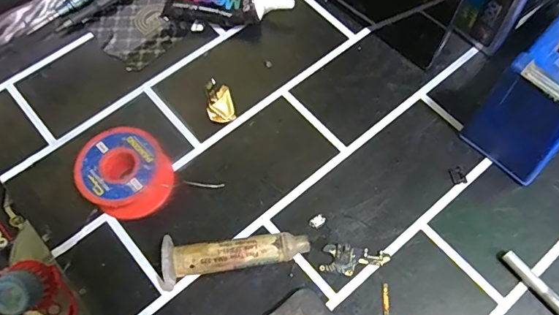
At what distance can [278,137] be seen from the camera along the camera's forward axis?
0.323 meters

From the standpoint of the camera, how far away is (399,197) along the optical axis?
29.5 cm

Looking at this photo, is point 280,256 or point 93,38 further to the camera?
point 93,38

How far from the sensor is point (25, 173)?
32.1cm

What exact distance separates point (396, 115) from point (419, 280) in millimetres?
122

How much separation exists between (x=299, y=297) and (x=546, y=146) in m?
0.176

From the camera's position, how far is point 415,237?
0.282 m

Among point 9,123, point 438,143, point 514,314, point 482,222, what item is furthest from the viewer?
point 9,123

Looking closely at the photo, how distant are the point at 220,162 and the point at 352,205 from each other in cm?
9.6

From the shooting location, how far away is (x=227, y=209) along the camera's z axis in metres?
0.298

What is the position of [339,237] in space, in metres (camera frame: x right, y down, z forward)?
(0.039, 0.052, 0.284)

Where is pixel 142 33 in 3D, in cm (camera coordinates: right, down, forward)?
(-10.7, -9.7, 37.2)

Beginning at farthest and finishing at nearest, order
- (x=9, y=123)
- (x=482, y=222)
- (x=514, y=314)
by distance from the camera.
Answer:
1. (x=9, y=123)
2. (x=482, y=222)
3. (x=514, y=314)

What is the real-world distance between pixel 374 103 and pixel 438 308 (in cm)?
15.2

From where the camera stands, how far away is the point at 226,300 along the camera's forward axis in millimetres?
271

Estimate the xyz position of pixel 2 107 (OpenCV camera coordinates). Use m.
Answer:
(-0.203, -0.035, 0.348)

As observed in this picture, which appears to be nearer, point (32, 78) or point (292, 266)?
point (292, 266)

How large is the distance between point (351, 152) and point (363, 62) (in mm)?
81

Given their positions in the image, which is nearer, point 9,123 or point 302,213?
point 302,213

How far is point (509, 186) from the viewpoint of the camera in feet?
0.962

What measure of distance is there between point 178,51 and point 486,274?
0.277 metres

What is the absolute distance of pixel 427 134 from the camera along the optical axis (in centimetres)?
31.7

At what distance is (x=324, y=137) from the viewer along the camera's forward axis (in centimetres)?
31.9
